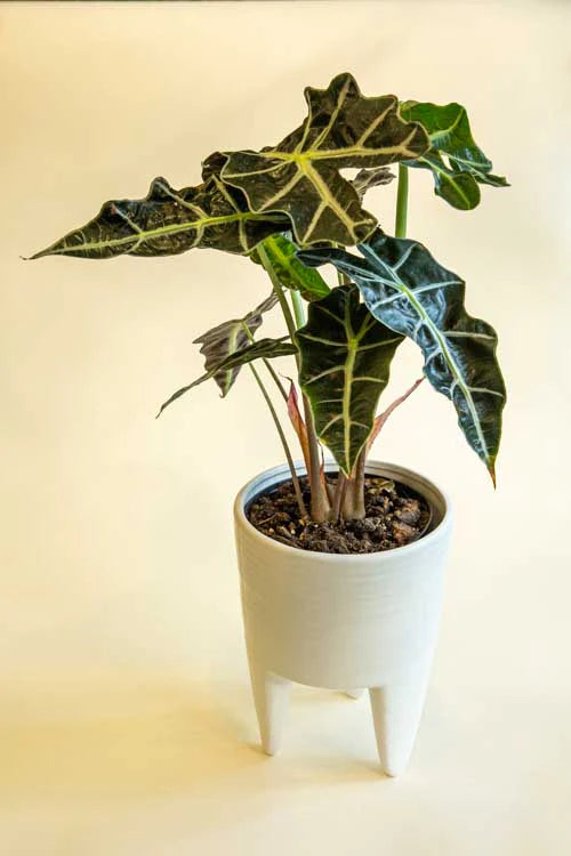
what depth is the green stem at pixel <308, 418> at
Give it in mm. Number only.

888

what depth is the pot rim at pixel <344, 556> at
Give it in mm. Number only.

855

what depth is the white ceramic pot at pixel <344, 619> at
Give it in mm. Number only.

876

